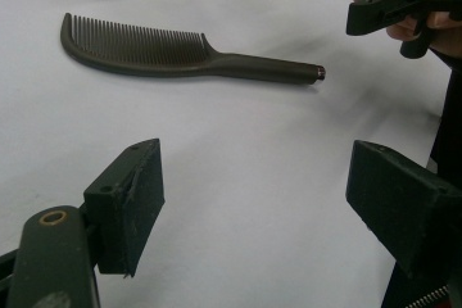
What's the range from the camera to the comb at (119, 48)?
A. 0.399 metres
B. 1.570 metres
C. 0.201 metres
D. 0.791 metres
C.

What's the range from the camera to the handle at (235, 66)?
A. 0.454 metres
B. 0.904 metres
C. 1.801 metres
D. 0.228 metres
D.

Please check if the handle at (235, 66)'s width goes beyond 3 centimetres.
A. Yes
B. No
B.

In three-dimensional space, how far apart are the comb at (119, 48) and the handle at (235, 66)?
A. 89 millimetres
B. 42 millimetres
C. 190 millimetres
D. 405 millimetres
A.

